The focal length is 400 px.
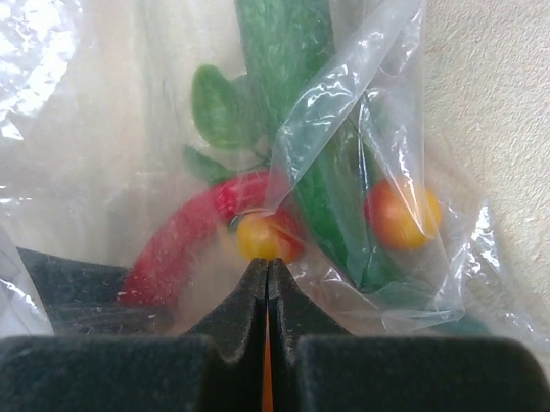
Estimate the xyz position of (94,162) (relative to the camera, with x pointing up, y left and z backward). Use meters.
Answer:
(0.023, 0.096, -0.213)

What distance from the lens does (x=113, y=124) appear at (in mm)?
207

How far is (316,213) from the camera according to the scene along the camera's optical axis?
15.1 centimetres

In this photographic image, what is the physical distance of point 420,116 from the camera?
0.142 m

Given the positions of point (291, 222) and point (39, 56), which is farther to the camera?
point (39, 56)

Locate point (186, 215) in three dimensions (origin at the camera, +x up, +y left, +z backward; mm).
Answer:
(-4, 42, -189)

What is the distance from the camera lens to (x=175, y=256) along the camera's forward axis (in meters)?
0.193

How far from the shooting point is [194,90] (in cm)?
17.9

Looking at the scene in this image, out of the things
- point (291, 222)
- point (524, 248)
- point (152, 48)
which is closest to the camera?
point (524, 248)

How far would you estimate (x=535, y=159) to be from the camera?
12.9 centimetres

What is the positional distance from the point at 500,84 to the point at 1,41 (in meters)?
0.243

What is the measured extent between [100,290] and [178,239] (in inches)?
2.04

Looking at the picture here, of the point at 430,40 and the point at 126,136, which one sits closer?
the point at 430,40

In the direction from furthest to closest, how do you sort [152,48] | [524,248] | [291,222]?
[152,48]
[291,222]
[524,248]

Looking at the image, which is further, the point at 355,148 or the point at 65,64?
the point at 65,64

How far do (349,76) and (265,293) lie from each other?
0.277 ft

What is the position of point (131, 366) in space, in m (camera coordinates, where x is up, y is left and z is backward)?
(-0.013, 0.012, -0.032)

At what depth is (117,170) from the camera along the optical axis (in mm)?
209

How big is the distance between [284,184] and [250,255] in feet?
0.105

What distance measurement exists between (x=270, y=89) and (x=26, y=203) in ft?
0.536

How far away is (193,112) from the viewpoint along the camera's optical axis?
18.2cm

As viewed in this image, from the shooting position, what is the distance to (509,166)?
13.2 cm

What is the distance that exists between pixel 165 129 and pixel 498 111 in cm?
14.2
